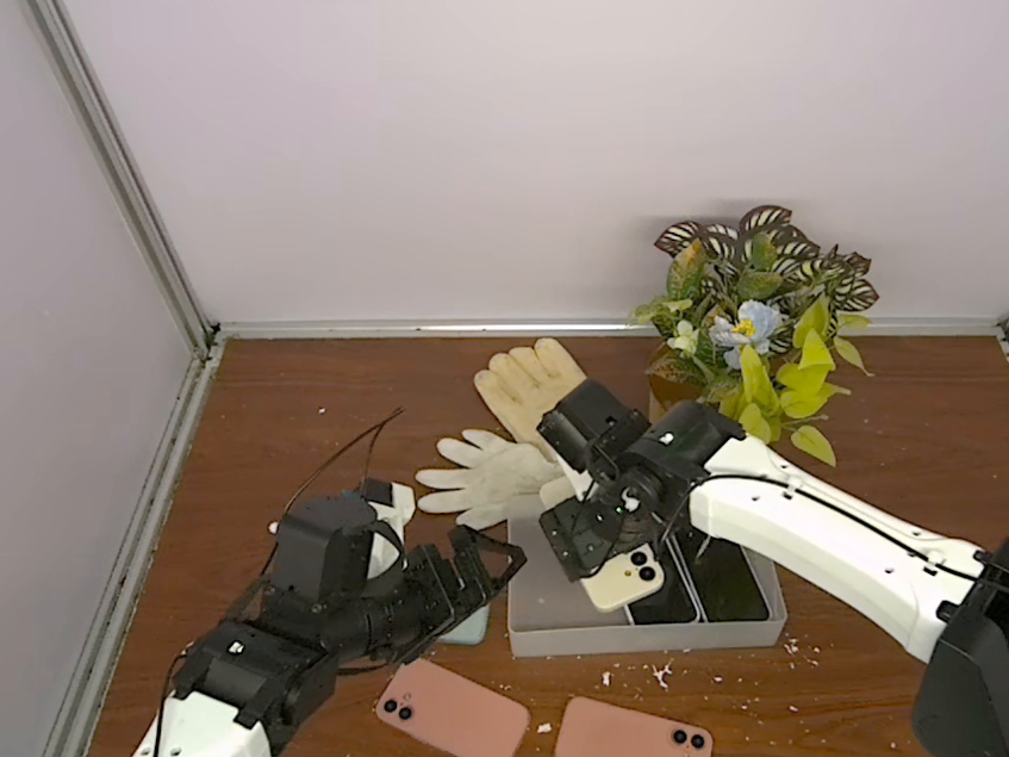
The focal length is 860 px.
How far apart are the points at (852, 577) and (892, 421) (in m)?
0.664
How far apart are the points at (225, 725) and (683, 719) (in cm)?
50.8
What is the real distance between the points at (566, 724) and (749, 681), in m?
0.200
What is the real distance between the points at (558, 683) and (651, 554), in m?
0.185
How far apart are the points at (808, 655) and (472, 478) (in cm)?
44.0
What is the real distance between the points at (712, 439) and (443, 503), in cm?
51.7
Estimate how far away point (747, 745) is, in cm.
86.8
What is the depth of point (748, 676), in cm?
91.2
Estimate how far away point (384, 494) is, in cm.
75.2
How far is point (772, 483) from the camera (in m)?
0.568
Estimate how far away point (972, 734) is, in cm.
49.9
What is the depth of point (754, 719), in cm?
88.2
